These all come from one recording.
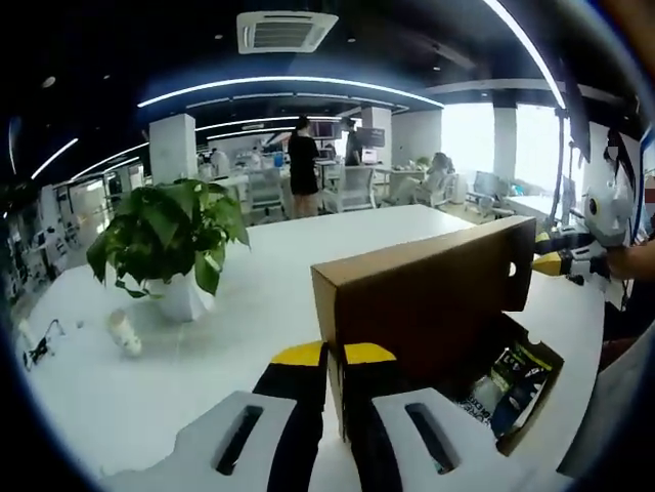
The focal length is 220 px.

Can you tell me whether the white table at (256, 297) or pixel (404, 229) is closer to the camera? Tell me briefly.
The white table at (256, 297), by the look of it.
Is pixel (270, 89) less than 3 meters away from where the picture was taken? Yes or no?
no
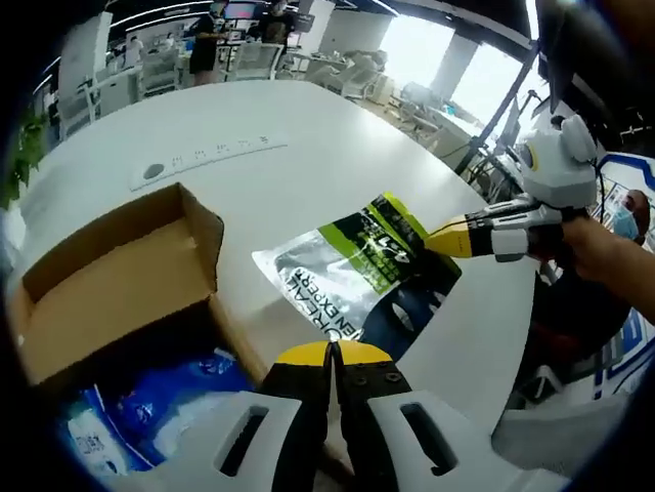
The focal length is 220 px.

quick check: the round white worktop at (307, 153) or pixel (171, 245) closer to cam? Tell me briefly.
pixel (171, 245)
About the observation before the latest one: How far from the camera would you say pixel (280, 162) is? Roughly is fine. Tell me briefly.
4.9 meters.
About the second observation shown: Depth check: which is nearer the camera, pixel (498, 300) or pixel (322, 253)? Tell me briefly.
Pixel (322, 253) is nearer the lens.
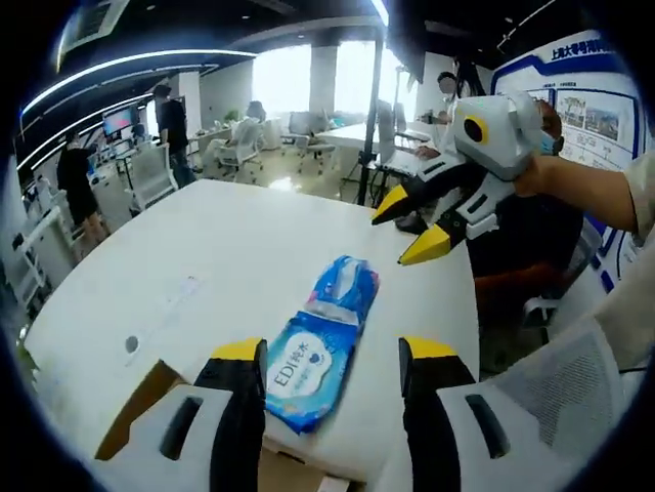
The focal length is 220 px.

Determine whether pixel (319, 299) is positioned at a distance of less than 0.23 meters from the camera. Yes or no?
no
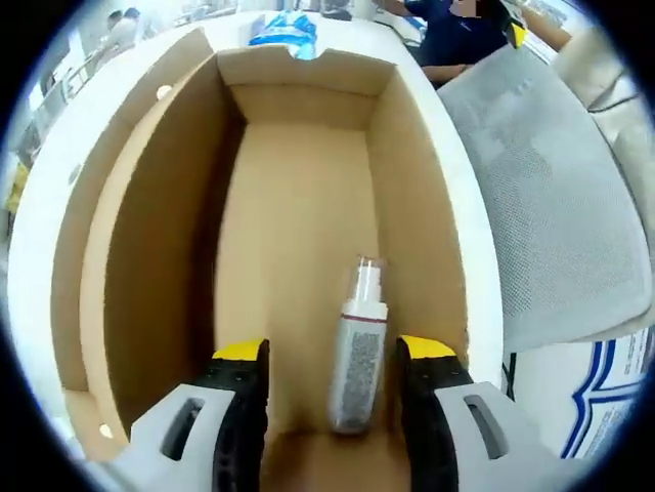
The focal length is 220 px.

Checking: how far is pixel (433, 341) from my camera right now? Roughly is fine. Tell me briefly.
Roughly 0.1 meters.
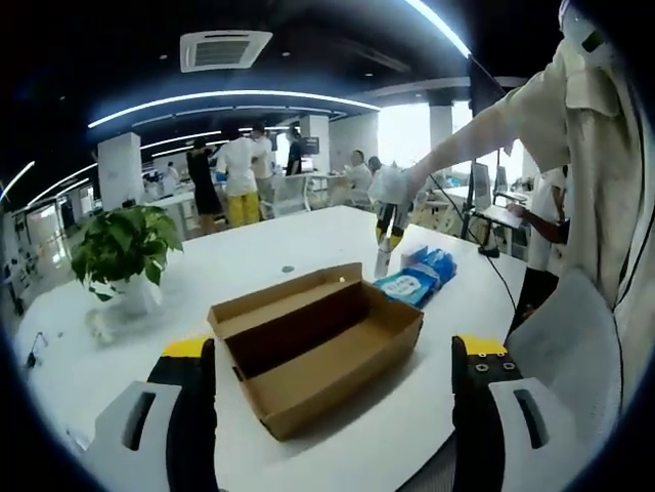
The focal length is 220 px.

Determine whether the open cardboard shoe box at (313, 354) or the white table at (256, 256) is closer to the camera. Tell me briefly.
The open cardboard shoe box is nearer the lens.
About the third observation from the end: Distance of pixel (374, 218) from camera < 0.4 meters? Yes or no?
yes
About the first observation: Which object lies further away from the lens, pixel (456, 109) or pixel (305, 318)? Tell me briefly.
Pixel (456, 109) lies farther out.
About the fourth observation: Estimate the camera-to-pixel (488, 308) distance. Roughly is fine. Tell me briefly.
0.2 meters or so.
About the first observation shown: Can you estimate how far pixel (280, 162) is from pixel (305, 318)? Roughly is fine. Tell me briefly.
Roughly 5.1 meters.
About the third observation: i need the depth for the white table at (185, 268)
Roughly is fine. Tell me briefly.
Around 0.4 meters.
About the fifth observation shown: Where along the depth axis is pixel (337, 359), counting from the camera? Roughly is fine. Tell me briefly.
Depth: 0.3 meters.
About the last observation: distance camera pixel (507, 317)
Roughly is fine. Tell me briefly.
About 0.4 meters.
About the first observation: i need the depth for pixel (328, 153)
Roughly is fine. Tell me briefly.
Depth: 3.3 meters.
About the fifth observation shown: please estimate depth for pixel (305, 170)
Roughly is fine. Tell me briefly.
Approximately 3.9 meters.
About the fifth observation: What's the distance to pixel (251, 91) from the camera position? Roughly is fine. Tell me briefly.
Maybe 3.3 meters.
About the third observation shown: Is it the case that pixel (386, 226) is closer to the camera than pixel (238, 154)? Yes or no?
yes
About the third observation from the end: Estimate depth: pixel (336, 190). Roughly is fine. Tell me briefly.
Somewhere near 2.8 meters.
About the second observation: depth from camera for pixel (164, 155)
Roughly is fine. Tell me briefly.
About 0.3 meters.
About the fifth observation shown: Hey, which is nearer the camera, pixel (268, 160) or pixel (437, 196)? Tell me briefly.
Pixel (268, 160) is closest.
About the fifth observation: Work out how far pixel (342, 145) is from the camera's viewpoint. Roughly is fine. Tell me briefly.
It's about 6.4 meters away.
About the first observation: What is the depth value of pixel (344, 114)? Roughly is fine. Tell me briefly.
Looks like 6.0 meters.
